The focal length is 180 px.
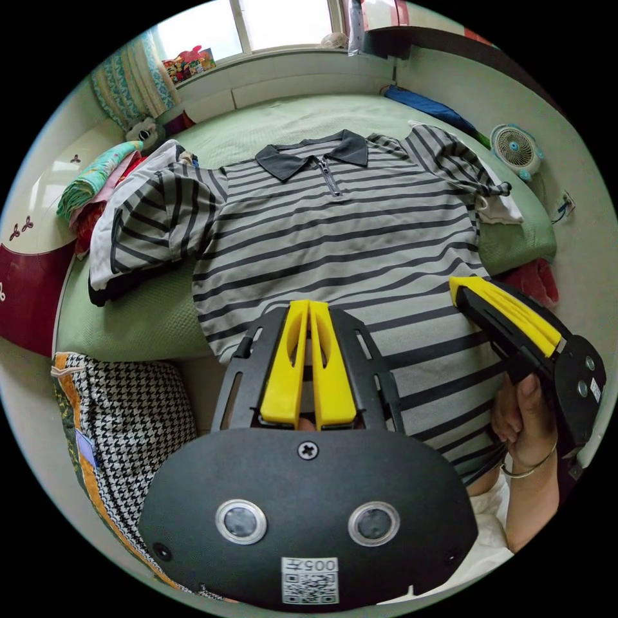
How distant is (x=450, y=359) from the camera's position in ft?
0.48

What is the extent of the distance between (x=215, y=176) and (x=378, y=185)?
343 mm

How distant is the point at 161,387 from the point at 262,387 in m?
0.61

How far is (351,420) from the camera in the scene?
0.06 m

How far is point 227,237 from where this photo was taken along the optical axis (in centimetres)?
26.0

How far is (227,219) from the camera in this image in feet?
0.85

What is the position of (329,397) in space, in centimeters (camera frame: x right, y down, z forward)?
(0.7, 3.4, 6.9)

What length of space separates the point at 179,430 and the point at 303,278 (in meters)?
0.64

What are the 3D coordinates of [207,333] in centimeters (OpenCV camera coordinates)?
(-14.9, 2.8, 23.2)

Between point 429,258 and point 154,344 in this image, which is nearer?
point 429,258

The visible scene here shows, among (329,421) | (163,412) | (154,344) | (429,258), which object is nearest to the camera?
(329,421)

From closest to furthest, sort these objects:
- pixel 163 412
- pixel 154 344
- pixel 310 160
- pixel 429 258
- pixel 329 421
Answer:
pixel 329 421 → pixel 429 258 → pixel 154 344 → pixel 310 160 → pixel 163 412

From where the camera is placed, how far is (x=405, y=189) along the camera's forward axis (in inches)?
9.84

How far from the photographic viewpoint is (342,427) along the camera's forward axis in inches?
2.45

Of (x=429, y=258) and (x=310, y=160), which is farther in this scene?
(x=310, y=160)

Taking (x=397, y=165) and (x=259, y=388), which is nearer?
(x=259, y=388)

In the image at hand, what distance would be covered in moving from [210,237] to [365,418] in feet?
1.01

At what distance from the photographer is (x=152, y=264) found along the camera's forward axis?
0.21 metres

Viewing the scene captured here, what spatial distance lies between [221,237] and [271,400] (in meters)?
0.28

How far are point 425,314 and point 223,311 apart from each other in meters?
0.24

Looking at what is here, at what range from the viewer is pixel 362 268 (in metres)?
0.23

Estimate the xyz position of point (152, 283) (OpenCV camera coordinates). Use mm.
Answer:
(-289, -55, 249)

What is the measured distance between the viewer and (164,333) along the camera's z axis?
0.25 metres
